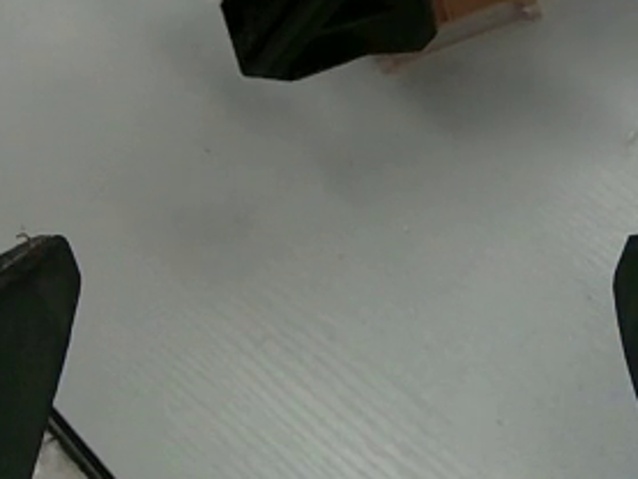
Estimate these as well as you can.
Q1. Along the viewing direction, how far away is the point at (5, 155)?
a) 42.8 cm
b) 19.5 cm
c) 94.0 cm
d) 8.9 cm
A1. a) 42.8 cm

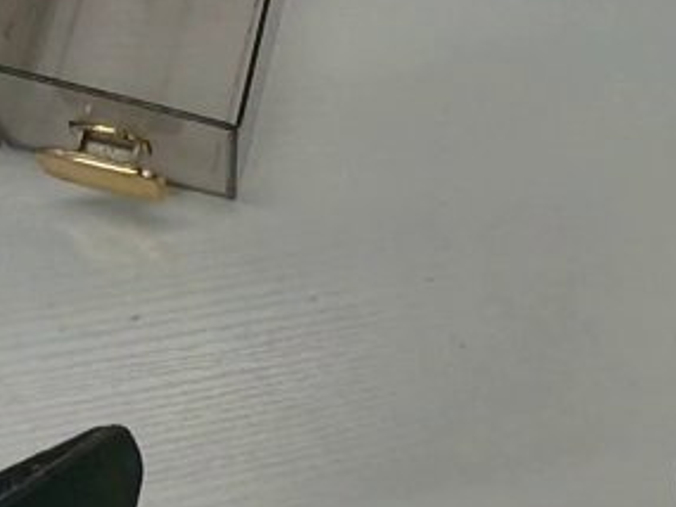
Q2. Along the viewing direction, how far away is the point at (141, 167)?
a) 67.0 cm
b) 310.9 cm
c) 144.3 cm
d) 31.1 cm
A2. d) 31.1 cm

